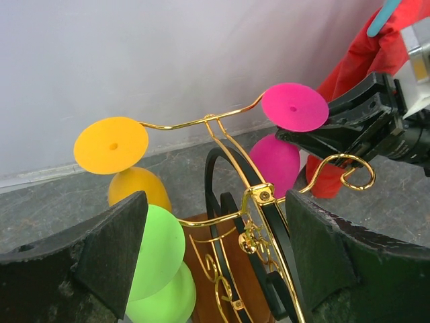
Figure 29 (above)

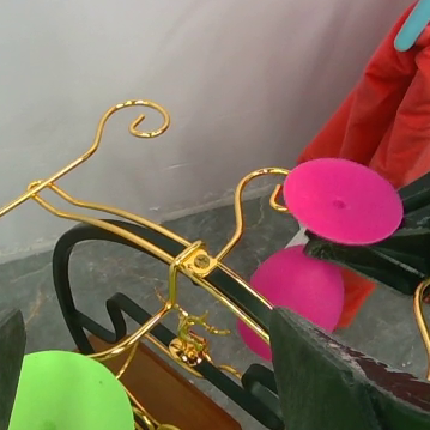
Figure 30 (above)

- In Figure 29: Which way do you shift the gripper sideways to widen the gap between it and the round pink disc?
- left
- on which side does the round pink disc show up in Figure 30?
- right
